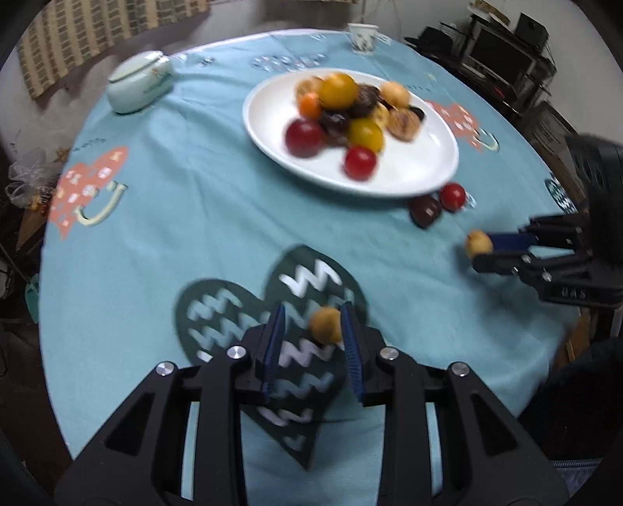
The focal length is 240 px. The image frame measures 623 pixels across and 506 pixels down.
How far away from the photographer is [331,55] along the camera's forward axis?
398 millimetres

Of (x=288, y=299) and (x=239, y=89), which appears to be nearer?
(x=288, y=299)

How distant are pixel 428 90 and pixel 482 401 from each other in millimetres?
512

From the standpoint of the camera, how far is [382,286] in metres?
0.180

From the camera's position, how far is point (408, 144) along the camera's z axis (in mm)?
259

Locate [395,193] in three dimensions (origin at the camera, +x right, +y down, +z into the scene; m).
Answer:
(0.069, -0.044, 0.185)

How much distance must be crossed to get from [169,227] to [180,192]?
40mm

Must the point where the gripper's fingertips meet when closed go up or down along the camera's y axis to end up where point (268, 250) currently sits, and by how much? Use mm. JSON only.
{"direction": "up", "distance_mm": 32}

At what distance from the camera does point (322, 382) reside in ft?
0.475

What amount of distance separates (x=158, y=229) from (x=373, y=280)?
191mm

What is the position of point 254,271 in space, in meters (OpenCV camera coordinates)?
(-0.043, 0.018, 0.176)

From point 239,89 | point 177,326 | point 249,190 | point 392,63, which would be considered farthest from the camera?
point 392,63

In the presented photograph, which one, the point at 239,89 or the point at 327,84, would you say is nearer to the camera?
the point at 327,84

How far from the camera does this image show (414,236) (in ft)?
0.671

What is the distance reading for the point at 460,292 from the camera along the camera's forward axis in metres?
0.183

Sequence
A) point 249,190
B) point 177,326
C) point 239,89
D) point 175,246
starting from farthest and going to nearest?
1. point 239,89
2. point 249,190
3. point 175,246
4. point 177,326

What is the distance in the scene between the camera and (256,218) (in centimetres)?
19.6

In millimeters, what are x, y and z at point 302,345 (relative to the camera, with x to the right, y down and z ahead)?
(-6, 68, 156)

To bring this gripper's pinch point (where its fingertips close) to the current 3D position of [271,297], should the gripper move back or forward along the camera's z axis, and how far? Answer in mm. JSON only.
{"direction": "forward", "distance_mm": 38}

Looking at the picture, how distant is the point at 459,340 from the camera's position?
162 millimetres

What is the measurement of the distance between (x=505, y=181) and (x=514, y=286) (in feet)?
0.600

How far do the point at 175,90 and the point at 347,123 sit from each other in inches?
12.91

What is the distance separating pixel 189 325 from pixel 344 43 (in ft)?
2.222

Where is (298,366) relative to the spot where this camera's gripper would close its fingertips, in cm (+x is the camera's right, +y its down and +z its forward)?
(-0.9, 4.7, 1.8)

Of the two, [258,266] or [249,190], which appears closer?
[258,266]

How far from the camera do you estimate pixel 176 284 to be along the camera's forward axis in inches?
6.48

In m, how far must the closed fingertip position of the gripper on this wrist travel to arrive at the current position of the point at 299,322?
0.038
